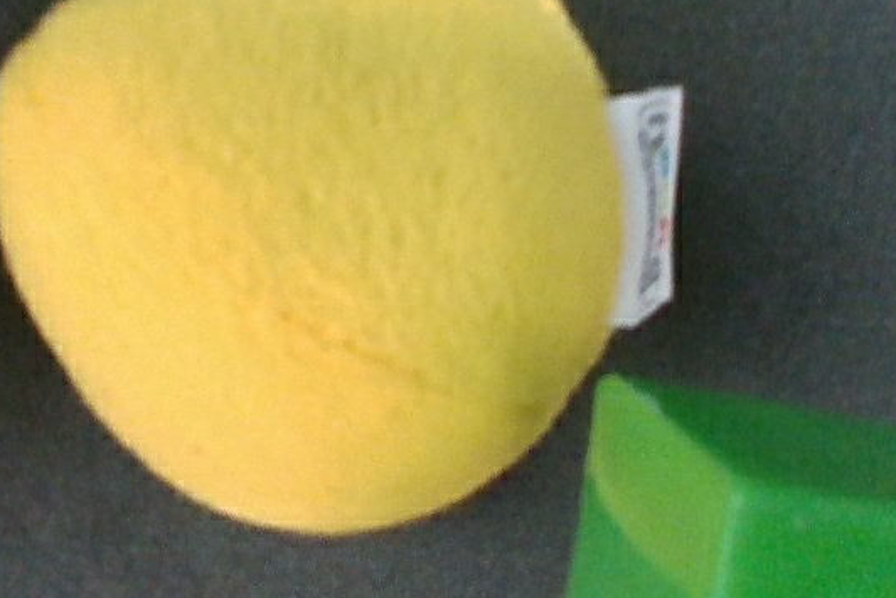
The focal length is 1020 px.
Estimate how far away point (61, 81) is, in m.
0.094
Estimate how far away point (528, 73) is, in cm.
9.6
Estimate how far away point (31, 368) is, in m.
0.149
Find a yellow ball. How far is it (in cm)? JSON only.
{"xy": [307, 176], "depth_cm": 8.7}
